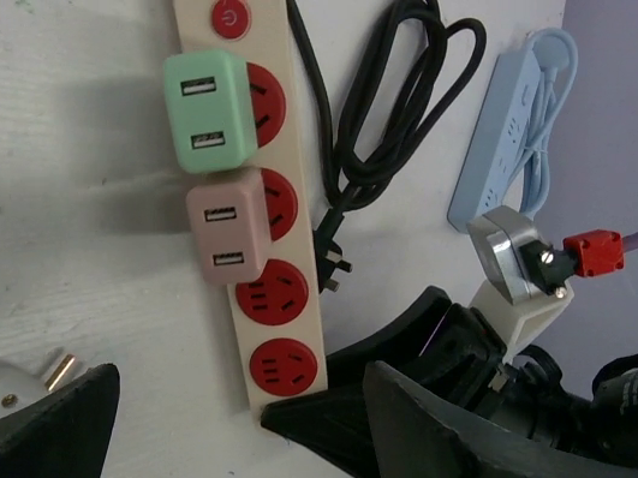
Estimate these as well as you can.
After exchanging the two side halves of this picture, would the right half contain the teal USB plug?
Answer:
yes
Suppose you tipped the photo onto its side so its top edge faced right. Which of the teal USB plug or the cream power strip would sit nearer the left edge?
Answer:
the cream power strip
